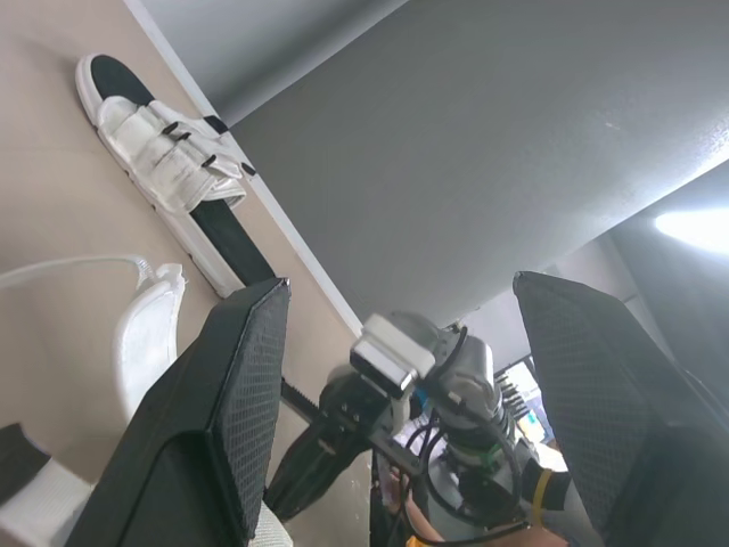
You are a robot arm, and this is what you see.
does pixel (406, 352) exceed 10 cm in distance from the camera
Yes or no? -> yes
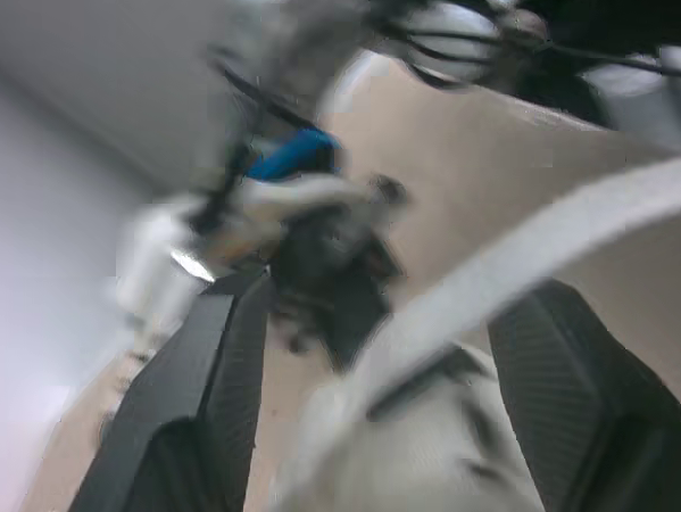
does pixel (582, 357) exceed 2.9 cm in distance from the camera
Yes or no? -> yes
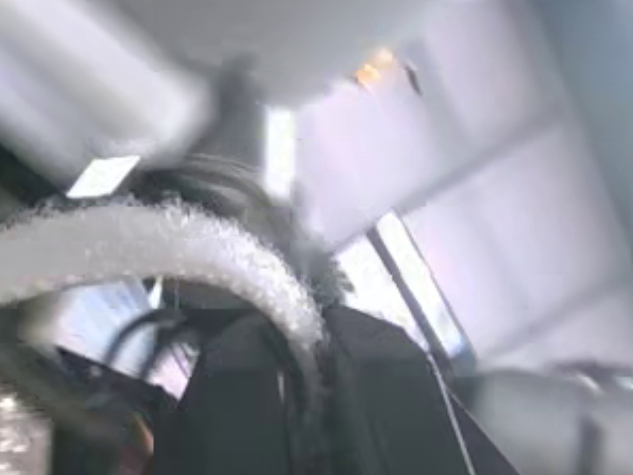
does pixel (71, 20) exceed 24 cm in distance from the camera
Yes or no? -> no
